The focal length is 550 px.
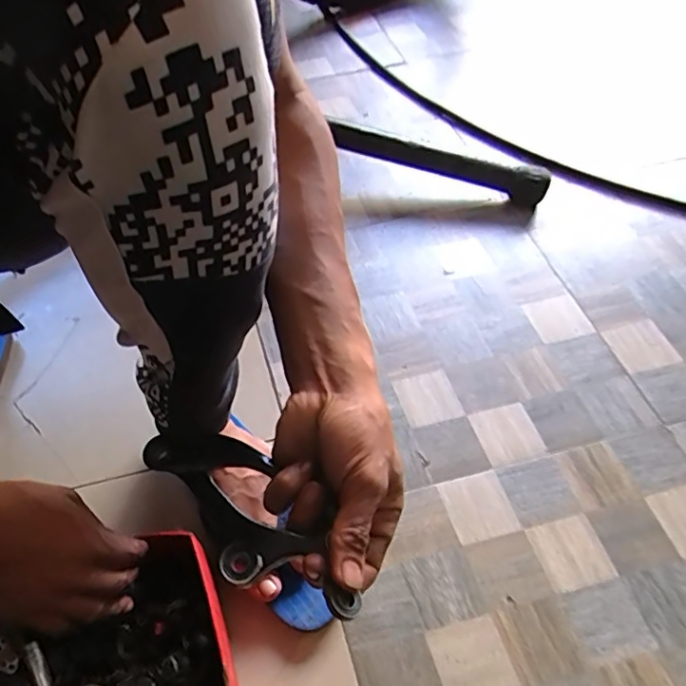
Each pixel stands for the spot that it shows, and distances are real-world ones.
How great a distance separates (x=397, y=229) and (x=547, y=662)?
0.57 metres

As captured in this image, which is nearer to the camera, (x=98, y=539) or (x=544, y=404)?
(x=98, y=539)

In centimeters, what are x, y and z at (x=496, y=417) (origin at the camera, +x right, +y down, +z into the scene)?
(17.0, 8.7, 63.5)

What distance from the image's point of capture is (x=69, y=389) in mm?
652

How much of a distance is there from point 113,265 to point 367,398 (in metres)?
0.17

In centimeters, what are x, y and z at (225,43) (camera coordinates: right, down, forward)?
(-4.5, -11.1, 21.6)

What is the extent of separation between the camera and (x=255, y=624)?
47.5 cm

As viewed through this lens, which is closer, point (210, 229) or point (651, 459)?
point (210, 229)

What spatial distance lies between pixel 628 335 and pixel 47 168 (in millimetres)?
667

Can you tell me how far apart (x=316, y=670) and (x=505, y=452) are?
29.9cm

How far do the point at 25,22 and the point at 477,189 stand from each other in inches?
29.87

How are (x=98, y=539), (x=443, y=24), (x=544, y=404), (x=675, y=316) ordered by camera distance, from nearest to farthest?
(x=98, y=539) < (x=544, y=404) < (x=675, y=316) < (x=443, y=24)

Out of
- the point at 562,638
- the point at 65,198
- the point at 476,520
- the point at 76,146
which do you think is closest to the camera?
the point at 76,146

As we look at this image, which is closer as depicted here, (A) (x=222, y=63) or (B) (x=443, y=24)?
(A) (x=222, y=63)

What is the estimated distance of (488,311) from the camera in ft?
2.40

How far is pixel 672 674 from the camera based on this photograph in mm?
480

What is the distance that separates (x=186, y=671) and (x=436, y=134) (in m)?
0.90

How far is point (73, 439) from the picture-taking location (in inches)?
24.08

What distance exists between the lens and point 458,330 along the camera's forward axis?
712 mm

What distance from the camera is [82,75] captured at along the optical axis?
19.6 cm

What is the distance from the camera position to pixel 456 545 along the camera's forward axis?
1.774ft

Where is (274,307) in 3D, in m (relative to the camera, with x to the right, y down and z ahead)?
(-0.050, -0.024, 0.394)

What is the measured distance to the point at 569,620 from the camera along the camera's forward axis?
502 millimetres
